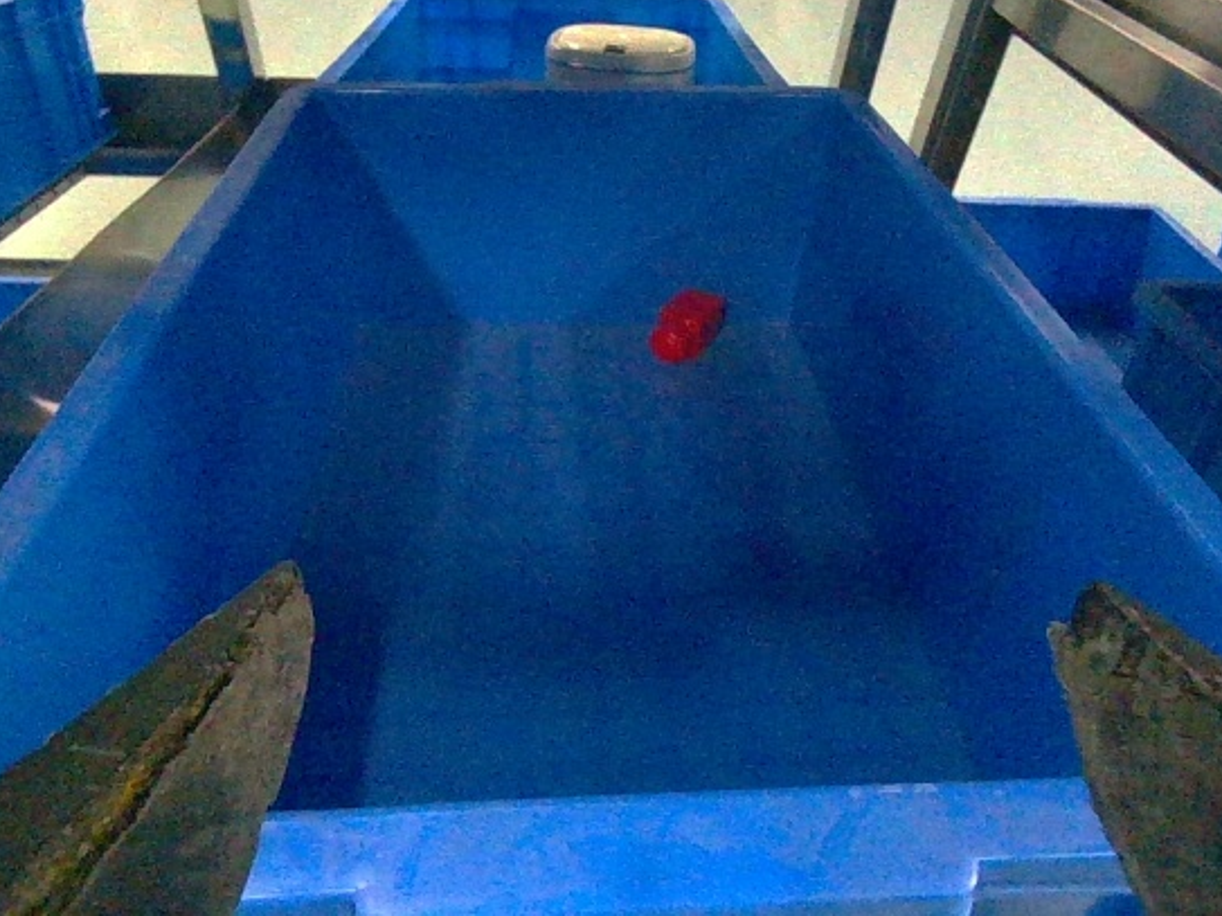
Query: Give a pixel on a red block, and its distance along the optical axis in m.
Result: (x=687, y=322), 0.617 m
